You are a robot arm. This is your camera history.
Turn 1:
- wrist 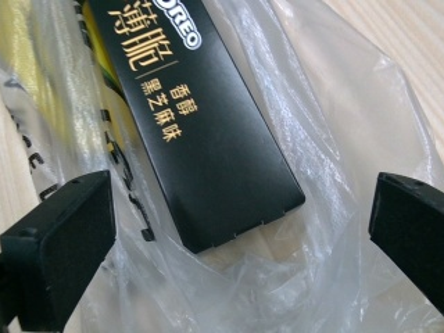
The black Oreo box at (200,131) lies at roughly 135 mm from the camera.
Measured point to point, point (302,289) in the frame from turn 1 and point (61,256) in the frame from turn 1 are 134 mm apart.
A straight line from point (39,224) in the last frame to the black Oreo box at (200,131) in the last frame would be 83 mm long.
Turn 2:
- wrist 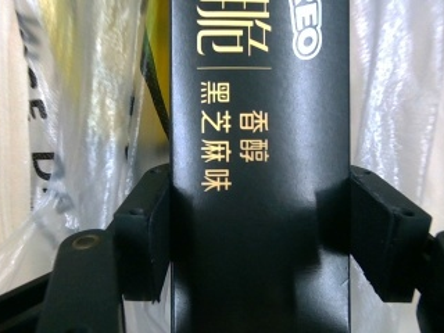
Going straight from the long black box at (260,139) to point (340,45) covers 36 mm.
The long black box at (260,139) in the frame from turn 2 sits 86 mm from the camera.
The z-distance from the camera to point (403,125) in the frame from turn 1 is 183 mm.
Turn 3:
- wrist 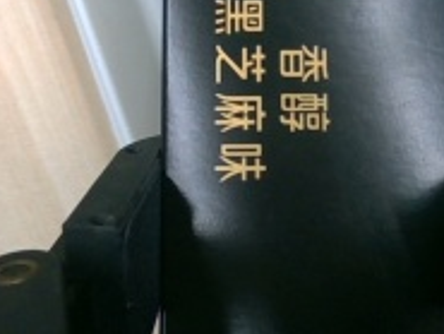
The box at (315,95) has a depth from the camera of 89 mm.
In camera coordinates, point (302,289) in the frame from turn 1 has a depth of 163 mm.
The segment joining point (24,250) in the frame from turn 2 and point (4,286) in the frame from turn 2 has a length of 20 mm.
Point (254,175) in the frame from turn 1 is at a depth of 132 mm.
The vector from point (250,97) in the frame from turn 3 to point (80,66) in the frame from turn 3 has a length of 115 mm.
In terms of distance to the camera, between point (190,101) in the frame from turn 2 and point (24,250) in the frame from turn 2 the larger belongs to point (24,250) in the frame from turn 2.
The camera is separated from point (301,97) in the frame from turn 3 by 89 mm.
